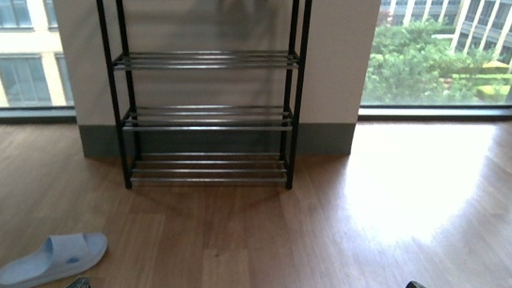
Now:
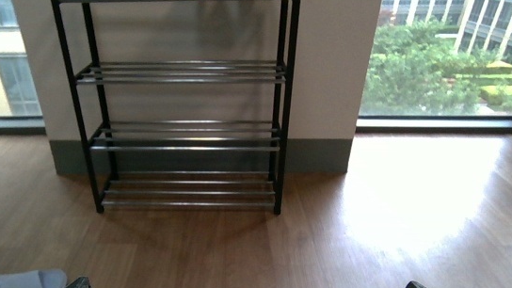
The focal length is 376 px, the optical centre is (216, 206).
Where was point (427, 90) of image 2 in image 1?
[425, 90]
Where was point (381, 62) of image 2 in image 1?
[378, 62]
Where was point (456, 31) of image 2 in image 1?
[453, 31]
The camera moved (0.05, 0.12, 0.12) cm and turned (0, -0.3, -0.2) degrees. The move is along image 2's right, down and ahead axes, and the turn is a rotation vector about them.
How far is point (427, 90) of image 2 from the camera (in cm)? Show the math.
Match in image 1: (425, 90)
Lens distortion: small
Without the rotation = (425, 90) rotated by (0, 0.3, 0.2) degrees = (428, 90)
Shift in x = 428 − 427 = 1 px, too small to triangulate
Estimated depth ≈ 146.9 cm
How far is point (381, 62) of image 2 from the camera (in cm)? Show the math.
Match in image 1: (378, 62)
Lens distortion: small
Without the rotation = (378, 62) rotated by (0, 0.3, 0.2) degrees = (381, 62)
Shift in x = 381 − 381 = 0 px, too small to triangulate
Estimated depth ≈ 141.6 cm
